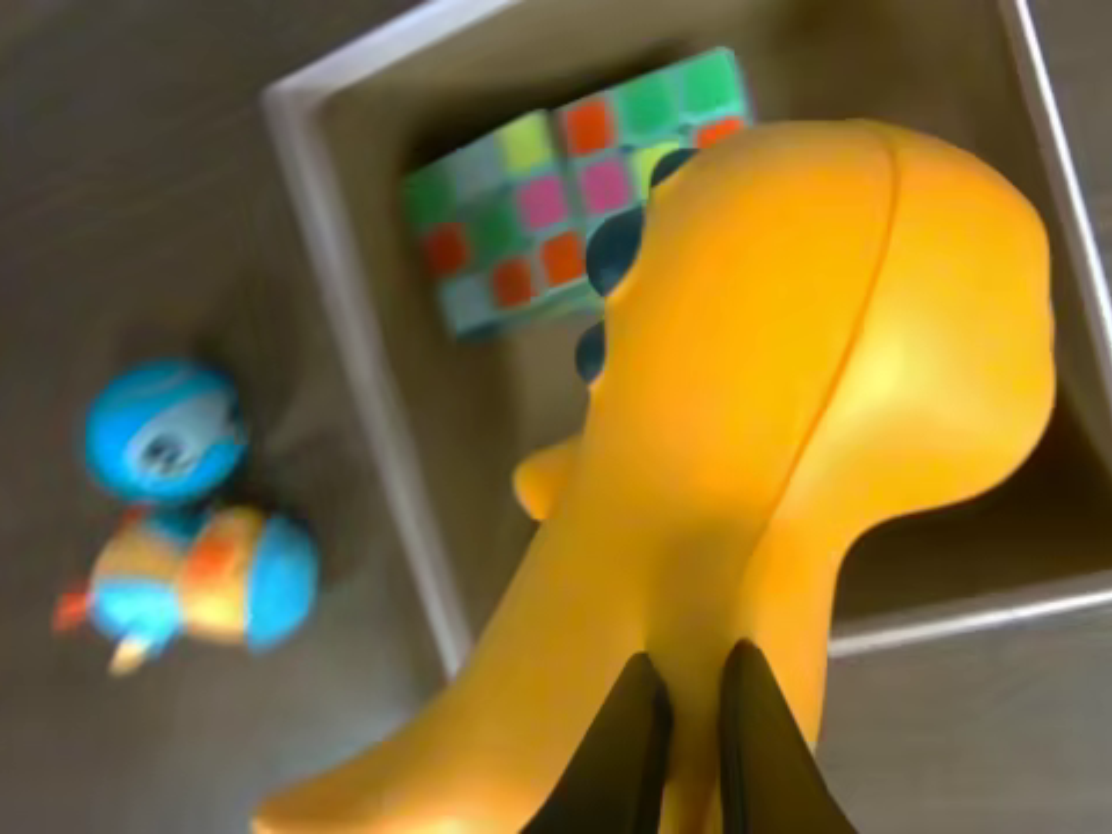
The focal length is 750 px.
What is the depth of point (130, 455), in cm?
30.7
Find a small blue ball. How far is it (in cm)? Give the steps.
Pixel: (165, 432)
Edges: (165, 360), (165, 501)
Size in pixels = 501 - 360 = 141 px
Actual size: about 6.1 cm
Depth = focal length * actual size / size in pixels = 750 * 6.1 / 141 = 32.4 cm
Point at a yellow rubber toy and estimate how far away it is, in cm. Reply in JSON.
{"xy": [825, 383], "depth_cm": 10.5}
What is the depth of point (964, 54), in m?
0.253
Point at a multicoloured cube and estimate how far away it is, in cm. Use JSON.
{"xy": [510, 200], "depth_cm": 24.3}
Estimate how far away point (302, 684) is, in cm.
36.6
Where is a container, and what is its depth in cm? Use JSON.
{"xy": [1057, 545], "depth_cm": 19.3}
